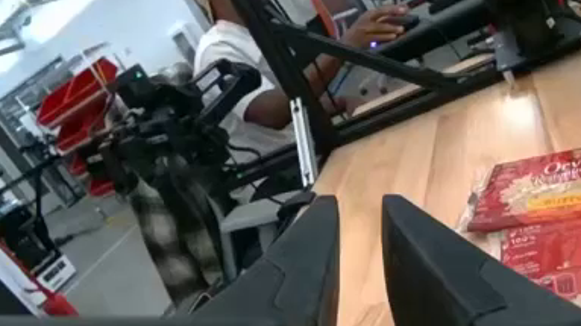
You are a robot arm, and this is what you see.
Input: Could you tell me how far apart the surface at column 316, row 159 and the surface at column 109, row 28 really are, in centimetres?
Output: ~465.3 centimetres
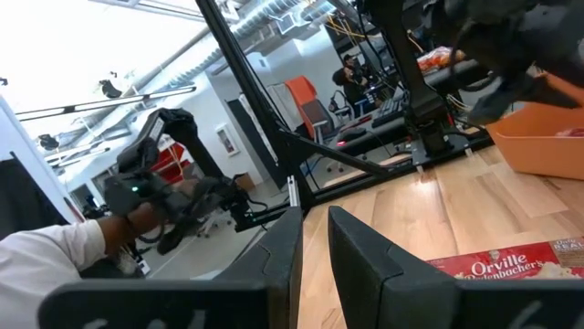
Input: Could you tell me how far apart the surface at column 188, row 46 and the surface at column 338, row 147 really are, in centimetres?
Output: ~451.0 centimetres
